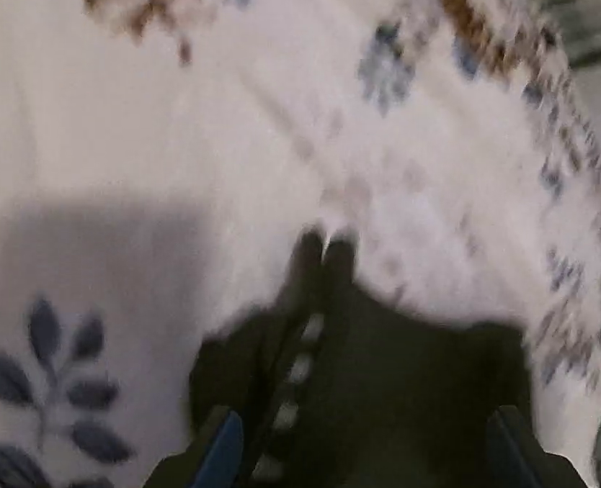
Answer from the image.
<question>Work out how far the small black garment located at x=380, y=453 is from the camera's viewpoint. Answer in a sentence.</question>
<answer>The camera depth at the small black garment located at x=380, y=453 is 204 mm.</answer>
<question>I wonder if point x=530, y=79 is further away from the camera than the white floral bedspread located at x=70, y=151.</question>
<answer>Yes.</answer>
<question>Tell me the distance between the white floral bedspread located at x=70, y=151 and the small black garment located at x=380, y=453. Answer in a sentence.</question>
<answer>The Euclidean distance from the white floral bedspread located at x=70, y=151 to the small black garment located at x=380, y=453 measures 198 mm.</answer>
